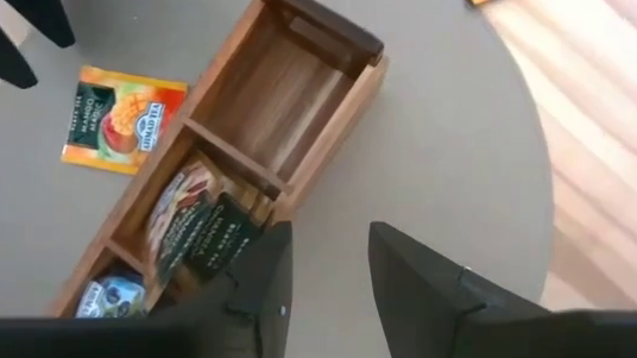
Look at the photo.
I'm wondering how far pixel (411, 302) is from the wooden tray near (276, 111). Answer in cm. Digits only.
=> 17.8
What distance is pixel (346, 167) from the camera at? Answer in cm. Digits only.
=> 24.1
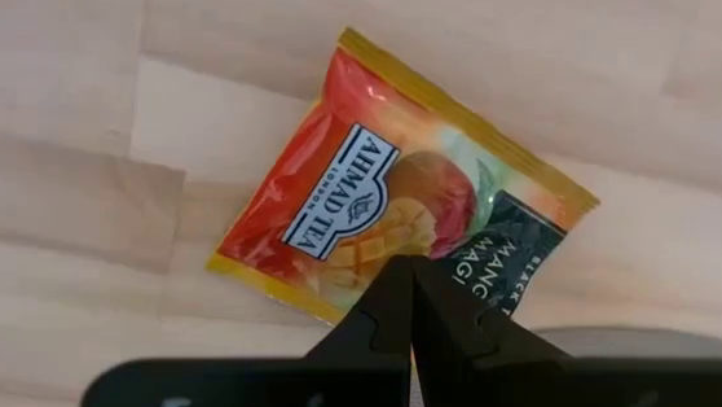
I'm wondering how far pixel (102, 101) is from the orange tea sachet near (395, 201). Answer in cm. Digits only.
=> 6.5
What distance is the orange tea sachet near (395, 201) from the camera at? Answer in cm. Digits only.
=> 9.5
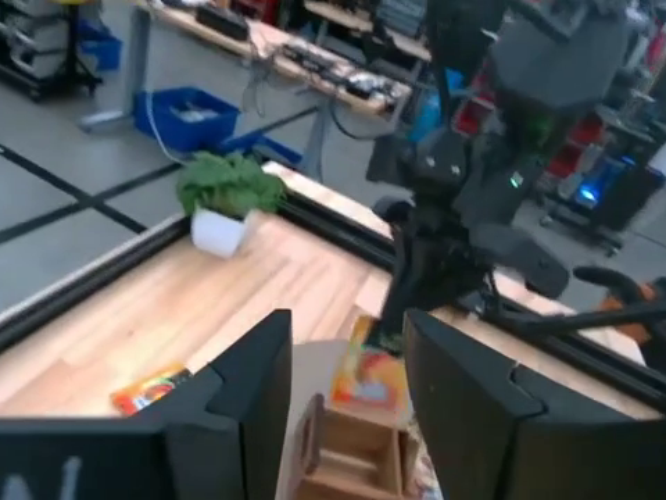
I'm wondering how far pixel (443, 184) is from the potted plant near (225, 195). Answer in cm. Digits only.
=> 31.9
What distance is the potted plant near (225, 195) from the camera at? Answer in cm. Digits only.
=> 54.0
